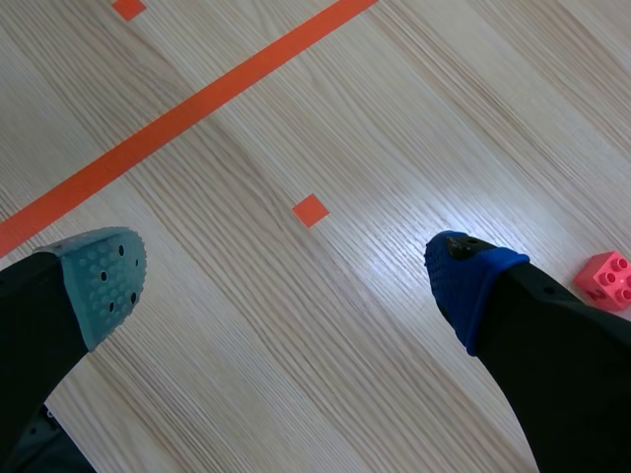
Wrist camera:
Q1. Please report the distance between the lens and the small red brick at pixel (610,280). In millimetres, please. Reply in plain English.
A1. The depth of the small red brick at pixel (610,280) is 282 mm.

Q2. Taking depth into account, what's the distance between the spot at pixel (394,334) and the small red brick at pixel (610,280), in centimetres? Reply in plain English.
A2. Measured point to point, the spot at pixel (394,334) and the small red brick at pixel (610,280) are 16.7 cm apart.

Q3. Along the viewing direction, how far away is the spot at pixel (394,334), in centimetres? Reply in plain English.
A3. The spot at pixel (394,334) is at a depth of 27.0 cm.

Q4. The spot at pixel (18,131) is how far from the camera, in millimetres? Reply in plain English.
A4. The spot at pixel (18,131) sits 261 mm from the camera.

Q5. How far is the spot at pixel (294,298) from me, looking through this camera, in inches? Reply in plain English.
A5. In this image, the depth of the spot at pixel (294,298) is roughly 10.4 in.

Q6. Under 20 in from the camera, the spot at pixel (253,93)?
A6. yes

